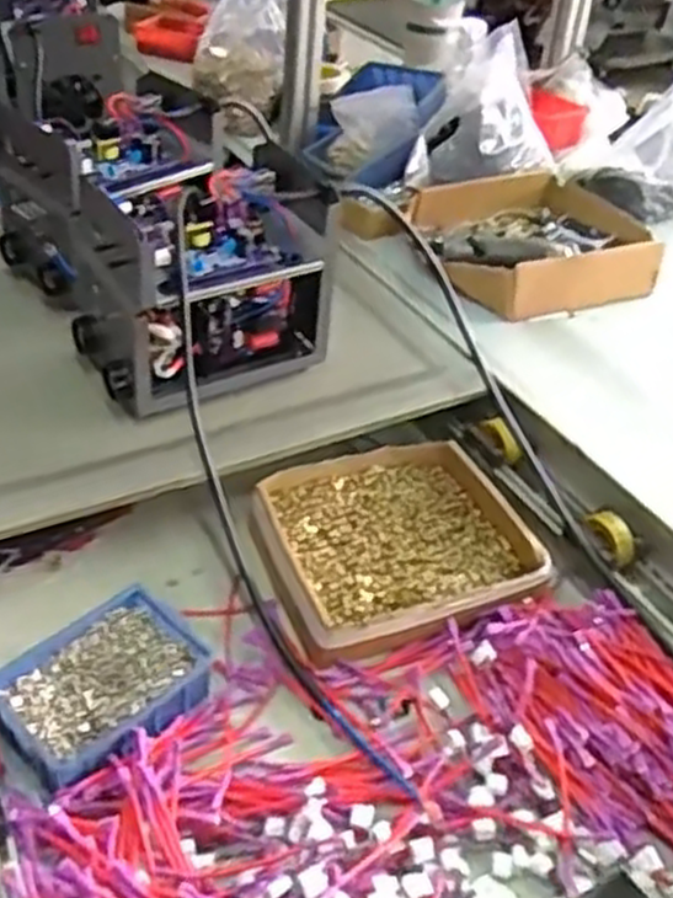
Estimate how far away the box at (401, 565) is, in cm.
85.2
